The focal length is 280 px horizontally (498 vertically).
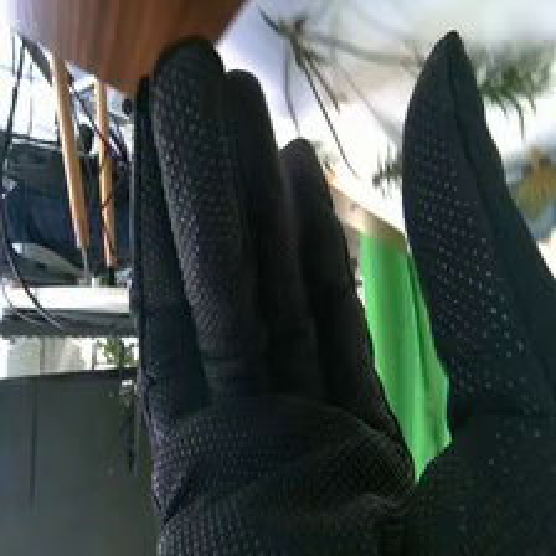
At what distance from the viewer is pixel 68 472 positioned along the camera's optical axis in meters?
0.583

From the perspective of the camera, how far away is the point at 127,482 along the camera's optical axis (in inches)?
25.08

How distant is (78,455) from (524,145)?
76.7 centimetres

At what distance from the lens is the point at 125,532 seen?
0.630m

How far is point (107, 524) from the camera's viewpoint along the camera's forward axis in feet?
2.016

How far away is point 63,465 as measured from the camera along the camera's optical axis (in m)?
0.580

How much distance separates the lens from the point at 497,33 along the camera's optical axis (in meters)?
0.129

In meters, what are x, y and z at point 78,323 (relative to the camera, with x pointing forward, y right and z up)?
(0.721, -0.525, -0.070)

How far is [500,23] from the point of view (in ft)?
0.415

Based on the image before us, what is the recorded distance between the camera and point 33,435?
1.848ft

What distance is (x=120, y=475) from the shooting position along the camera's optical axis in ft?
2.069

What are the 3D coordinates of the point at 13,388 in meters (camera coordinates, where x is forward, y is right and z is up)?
(0.553, -0.530, -0.126)

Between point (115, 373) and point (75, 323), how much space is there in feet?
0.597

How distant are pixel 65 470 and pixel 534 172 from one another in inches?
30.84

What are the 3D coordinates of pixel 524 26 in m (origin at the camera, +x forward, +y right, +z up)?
(0.127, 0.111, 0.064)
